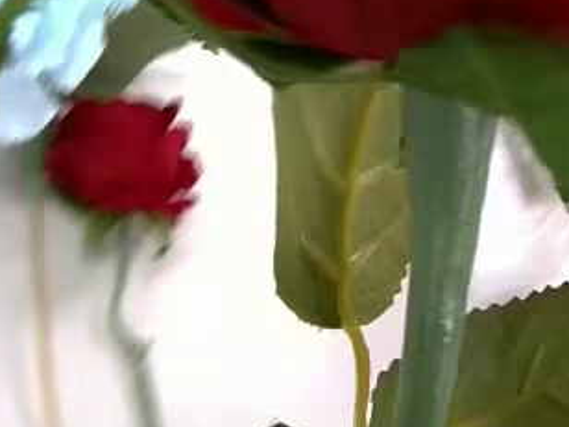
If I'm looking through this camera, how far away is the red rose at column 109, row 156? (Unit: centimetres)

37.1

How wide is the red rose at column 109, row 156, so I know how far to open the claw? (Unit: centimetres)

7.9

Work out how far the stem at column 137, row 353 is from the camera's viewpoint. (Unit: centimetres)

41.2

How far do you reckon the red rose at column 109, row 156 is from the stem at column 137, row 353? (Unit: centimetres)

11.9

